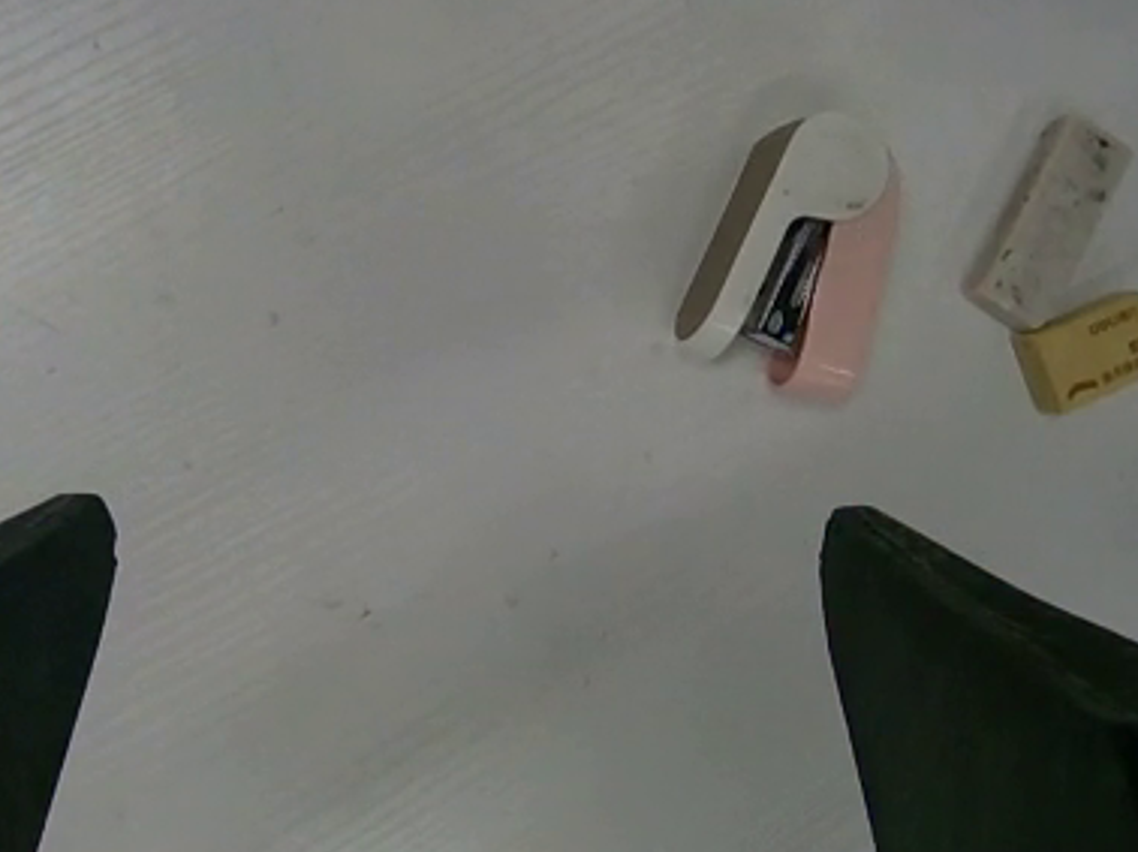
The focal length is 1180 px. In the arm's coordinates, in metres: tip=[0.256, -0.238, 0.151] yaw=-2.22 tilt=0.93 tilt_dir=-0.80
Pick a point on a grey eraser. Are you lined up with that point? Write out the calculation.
Grey eraser: at (1049, 218)
Where the gripper would land if it went straight down: (368, 480)
Offset right in the picture ≈ 0.169 m
Offset up in the picture ≈ 0.067 m
Picture right, in the arm's axes = (cos(yaw), sin(yaw)) = (cos(-2.22), sin(-2.22)) = (-0.605, -0.797)
Picture up, in the arm's axes = (-sin(yaw), cos(yaw)) = (0.797, -0.605)
Move = offset right × picture right + offset up × picture up = 0.169 × (-0.605, -0.797) + 0.067 × (0.797, -0.605) = (-0.049, -0.175) m
New position = tip + move = (0.256, -0.238) + (-0.049, -0.175) = (0.207, -0.413) m
Length of the move = √((-0.049)² + (-0.175)²) = 0.182 m
Lined up (within 0.02 m)? 0.182 ≥ 0.02, so no
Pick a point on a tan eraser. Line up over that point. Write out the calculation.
Tan eraser: at (1088, 350)
Where the gripper would land if it went straight down: (368, 480)
Offset right in the picture ≈ 0.180 m
Offset up in the picture ≈ 0.034 m
Picture right, in the arm's axes = (cos(yaw), sin(yaw)) = (cos(-2.22), sin(-2.22)) = (-0.605, -0.797)
Picture up, in the arm's axes = (-sin(yaw), cos(yaw)) = (0.797, -0.605)
Move = offset right × picture right + offset up × picture up = 0.180 × (-0.605, -0.797) + 0.034 × (0.797, -0.605) = (-0.082, -0.164) m
New position = tip + move = (0.256, -0.238) + (-0.082, -0.164) = (0.174, -0.402) m
Length of the move = √((-0.082)² + (-0.164)²) = 0.183 m
Lined up to begin with (within 0.02 m)? 0.183 ≥ 0.02, so no
